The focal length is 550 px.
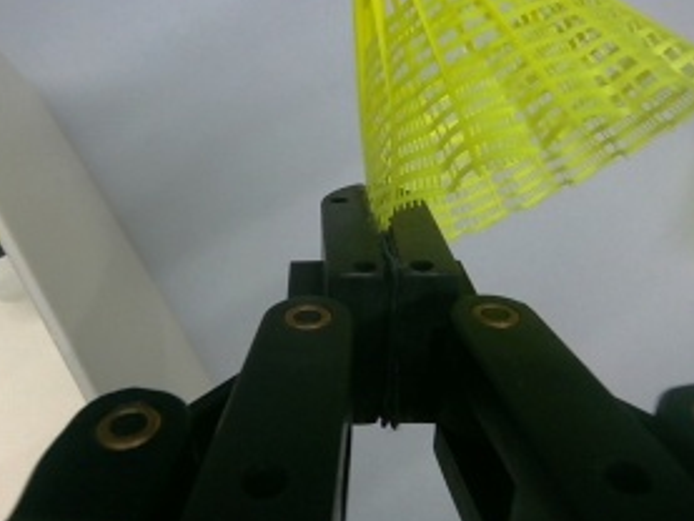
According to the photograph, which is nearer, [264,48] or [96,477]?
[96,477]

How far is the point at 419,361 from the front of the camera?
8.9 cm

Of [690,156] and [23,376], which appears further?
[690,156]

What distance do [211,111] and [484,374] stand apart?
203mm

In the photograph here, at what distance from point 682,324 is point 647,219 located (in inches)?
2.03

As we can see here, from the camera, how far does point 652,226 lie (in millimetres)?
261

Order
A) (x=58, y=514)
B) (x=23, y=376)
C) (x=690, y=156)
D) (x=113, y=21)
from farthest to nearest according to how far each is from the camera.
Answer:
(x=690, y=156) → (x=113, y=21) → (x=23, y=376) → (x=58, y=514)

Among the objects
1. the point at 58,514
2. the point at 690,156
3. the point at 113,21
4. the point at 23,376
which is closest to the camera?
the point at 58,514

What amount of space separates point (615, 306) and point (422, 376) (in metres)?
0.199

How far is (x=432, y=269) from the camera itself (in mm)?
89

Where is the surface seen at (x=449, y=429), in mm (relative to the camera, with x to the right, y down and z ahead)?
(16, 26, 85)

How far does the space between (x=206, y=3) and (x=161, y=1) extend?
20 mm

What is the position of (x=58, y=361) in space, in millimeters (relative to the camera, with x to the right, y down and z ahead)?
(-117, 41, 216)

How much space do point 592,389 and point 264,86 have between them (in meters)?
0.211

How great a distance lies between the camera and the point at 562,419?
0.061 m

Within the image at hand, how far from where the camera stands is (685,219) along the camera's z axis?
0.864 ft

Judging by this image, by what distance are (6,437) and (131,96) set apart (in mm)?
149

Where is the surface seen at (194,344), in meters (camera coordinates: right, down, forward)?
(-0.064, 0.035, 0.227)

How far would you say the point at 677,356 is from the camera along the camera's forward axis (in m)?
0.255

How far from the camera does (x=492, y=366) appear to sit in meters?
0.070

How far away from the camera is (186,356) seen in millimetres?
206

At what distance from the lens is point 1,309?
215 millimetres

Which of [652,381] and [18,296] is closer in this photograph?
[18,296]
